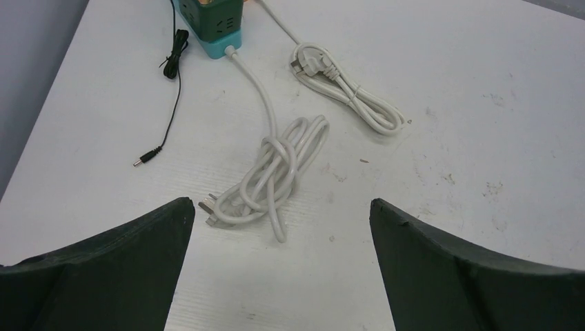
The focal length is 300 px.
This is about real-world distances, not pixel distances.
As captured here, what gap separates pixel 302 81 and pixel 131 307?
0.356m

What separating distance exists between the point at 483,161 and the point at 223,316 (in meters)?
0.405

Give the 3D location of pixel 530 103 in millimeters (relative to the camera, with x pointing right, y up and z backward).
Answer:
(378, 104, -464)

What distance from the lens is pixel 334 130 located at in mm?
399

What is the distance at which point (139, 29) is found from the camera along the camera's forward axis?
387 millimetres

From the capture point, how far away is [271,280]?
0.343 meters

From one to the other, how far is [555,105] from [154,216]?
60.8cm

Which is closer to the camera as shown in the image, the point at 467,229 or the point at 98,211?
the point at 98,211

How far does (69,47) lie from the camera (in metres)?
0.369

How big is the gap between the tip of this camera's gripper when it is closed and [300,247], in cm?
22.1

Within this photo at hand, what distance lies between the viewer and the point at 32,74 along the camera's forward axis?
34.6 cm

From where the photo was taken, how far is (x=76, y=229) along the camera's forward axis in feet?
1.058

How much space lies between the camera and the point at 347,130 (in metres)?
0.402

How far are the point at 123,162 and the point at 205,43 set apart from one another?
0.173 m

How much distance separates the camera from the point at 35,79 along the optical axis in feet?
1.151

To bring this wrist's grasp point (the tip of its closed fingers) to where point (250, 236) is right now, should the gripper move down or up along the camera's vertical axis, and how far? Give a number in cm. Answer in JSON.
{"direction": "down", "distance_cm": 6.2}

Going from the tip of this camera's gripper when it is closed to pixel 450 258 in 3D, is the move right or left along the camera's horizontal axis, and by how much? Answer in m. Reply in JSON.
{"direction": "right", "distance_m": 0.046}

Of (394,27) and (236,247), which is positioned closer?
(236,247)

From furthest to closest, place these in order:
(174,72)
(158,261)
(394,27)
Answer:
(394,27)
(174,72)
(158,261)

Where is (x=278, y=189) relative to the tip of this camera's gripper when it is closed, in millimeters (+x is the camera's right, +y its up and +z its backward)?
(-9, -6, -191)

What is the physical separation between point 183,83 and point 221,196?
0.154m

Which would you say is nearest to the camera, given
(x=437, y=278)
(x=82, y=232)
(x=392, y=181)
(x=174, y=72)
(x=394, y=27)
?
(x=437, y=278)

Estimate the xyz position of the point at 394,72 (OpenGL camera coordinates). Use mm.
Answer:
(153, 142, -436)

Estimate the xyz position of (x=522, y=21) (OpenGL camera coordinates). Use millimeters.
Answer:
(394, 251, -502)

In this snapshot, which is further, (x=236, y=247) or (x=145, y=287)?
(x=236, y=247)

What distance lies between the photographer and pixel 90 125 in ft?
1.146

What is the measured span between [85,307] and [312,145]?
0.334 m
